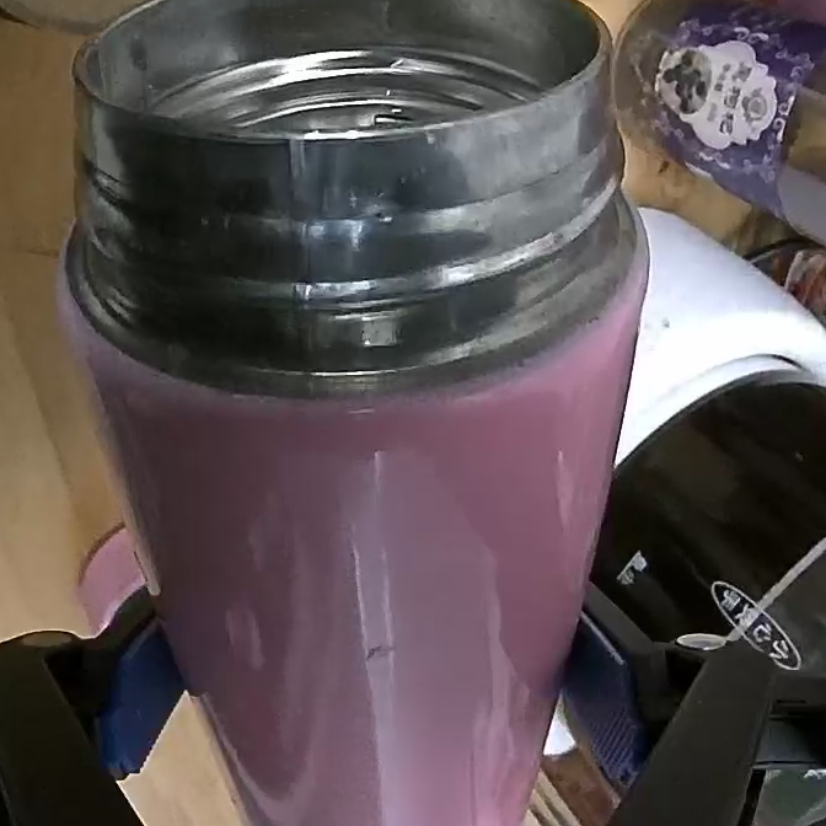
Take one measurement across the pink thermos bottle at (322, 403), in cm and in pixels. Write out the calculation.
True size ~ 4.3 cm
Opposite edges: (98, 401), (621, 408)
Apparent size = sqrt((621 - 98)**2 + (408 - 401)**2) = 523 px
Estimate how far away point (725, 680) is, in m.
0.09
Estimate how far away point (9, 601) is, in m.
0.29
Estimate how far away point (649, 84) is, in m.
0.28
